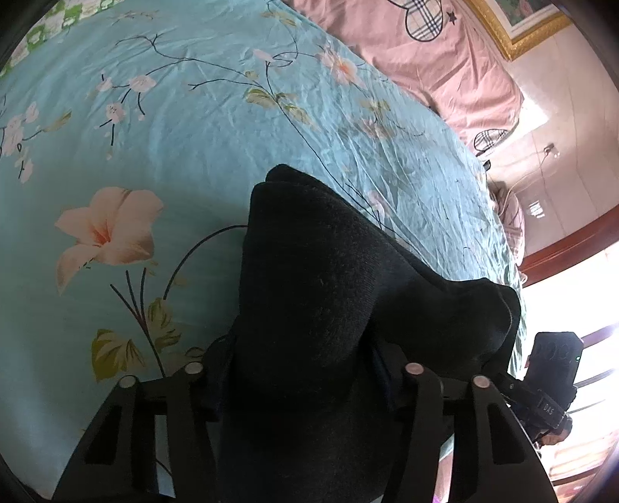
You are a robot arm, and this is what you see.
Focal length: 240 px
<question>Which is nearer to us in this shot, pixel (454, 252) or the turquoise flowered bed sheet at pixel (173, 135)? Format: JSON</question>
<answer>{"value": "turquoise flowered bed sheet at pixel (173, 135)"}</answer>
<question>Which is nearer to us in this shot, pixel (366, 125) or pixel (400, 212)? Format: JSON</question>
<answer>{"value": "pixel (400, 212)"}</answer>
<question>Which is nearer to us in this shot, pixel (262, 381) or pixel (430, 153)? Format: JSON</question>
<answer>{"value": "pixel (262, 381)"}</answer>
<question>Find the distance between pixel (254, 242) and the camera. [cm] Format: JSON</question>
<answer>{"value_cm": 9.6}</answer>
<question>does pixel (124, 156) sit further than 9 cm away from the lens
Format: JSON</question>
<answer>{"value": true}</answer>
